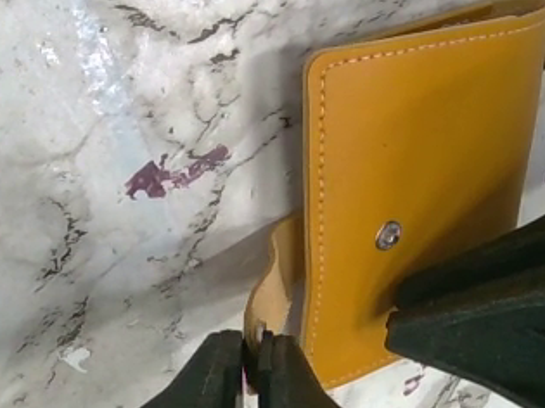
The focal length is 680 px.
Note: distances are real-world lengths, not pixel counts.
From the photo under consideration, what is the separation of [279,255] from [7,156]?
71 mm

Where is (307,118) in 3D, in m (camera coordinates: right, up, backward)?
(0.008, 0.018, -0.149)

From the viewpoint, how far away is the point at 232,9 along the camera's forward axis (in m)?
0.147

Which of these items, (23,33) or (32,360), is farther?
(32,360)

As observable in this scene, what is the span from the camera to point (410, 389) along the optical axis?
24.6 centimetres

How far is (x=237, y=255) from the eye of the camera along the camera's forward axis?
17.4 centimetres

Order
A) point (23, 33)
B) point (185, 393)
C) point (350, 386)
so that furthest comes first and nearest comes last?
point (350, 386) > point (23, 33) > point (185, 393)

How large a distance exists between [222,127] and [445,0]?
0.069 metres

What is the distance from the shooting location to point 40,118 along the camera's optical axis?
0.439ft

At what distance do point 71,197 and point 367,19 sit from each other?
0.268 ft

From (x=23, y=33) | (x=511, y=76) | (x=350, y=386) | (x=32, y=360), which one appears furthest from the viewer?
(x=350, y=386)

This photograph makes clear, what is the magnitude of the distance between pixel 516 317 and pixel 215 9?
9.9cm

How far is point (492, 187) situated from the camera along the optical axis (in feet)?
0.631

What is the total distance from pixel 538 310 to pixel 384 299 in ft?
0.147

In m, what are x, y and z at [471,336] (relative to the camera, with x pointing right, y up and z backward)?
(0.051, -0.034, -0.170)

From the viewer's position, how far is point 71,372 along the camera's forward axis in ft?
0.527

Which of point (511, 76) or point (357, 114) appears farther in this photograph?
point (511, 76)

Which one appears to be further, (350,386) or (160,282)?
(350,386)

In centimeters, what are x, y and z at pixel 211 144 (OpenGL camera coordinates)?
(-1.4, 1.3, -15.7)

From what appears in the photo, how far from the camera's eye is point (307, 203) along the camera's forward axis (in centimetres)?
16.0

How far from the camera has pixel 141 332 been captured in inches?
6.59

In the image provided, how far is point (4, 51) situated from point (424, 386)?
7.46 inches

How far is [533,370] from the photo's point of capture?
6.68 inches
